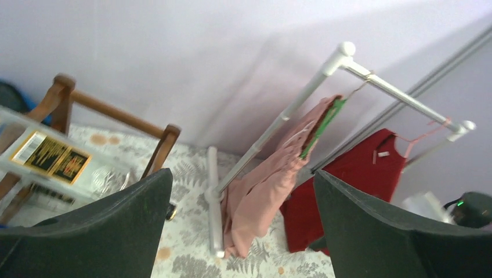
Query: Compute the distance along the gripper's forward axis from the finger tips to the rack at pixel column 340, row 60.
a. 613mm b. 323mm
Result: b. 323mm
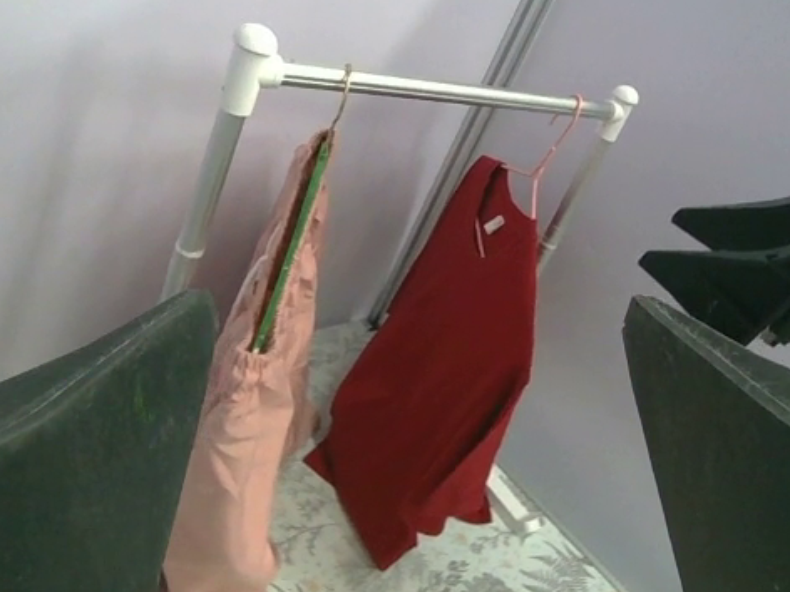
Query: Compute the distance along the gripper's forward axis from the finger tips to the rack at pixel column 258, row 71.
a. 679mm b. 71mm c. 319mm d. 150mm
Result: c. 319mm
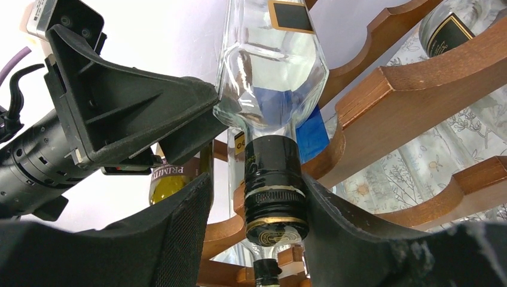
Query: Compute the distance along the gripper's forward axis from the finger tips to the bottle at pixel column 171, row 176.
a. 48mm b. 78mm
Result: b. 78mm
